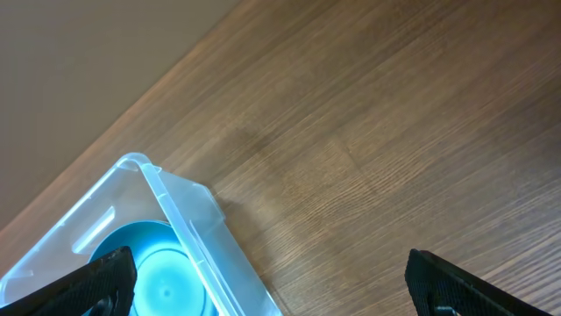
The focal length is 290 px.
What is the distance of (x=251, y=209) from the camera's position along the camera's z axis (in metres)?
0.399

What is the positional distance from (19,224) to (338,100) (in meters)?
0.660

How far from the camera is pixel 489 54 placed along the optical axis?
1.093 ft

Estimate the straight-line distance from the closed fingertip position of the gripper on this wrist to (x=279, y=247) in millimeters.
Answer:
292

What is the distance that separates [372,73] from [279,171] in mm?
182

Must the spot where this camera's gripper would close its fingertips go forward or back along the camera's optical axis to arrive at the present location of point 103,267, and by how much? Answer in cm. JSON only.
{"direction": "back", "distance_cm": 1.8}

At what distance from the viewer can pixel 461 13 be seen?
353 mm

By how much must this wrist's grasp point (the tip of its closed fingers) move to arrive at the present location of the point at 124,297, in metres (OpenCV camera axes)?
(-0.048, 0.009, -0.007)

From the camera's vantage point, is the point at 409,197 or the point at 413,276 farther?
the point at 409,197

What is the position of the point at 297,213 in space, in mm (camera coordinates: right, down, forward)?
(26, 75, 375)

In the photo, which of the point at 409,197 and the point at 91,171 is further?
the point at 91,171

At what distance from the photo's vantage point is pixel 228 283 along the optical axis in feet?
0.933

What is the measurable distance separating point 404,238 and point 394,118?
14.6 cm

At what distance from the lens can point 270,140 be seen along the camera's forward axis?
0.410 m

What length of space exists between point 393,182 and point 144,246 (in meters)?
0.335

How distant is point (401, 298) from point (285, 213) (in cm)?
16.6

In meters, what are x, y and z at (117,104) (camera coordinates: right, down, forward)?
(-0.286, -0.093, 0.505)

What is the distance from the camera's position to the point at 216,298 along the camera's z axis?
0.248 meters

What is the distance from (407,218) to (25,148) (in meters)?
0.600

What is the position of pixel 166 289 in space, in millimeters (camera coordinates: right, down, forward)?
(-150, 177, 378)

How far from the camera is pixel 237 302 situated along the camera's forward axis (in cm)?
27.5

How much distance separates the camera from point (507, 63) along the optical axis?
0.325 metres

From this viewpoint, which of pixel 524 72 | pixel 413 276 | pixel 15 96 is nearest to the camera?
pixel 413 276

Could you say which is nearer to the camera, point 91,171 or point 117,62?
point 117,62

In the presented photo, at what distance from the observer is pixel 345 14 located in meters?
0.408

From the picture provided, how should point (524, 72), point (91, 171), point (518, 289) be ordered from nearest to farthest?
point (518, 289) < point (524, 72) < point (91, 171)

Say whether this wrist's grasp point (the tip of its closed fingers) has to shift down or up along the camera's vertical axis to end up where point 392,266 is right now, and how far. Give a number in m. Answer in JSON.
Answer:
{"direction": "down", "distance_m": 0.091}
